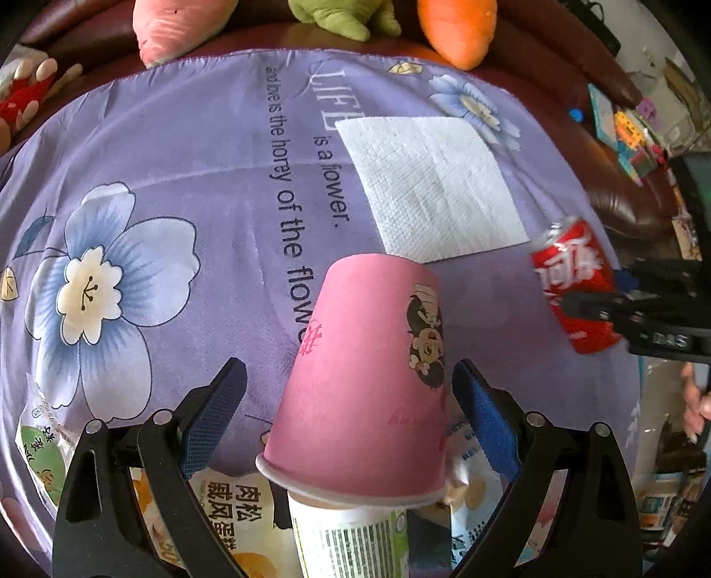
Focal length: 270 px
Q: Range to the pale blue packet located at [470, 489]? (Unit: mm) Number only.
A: 89
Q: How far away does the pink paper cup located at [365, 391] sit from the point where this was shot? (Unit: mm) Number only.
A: 76
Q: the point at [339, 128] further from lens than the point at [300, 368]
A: yes
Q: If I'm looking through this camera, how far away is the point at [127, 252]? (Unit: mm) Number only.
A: 129
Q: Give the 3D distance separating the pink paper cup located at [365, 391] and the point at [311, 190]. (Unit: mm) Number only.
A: 131
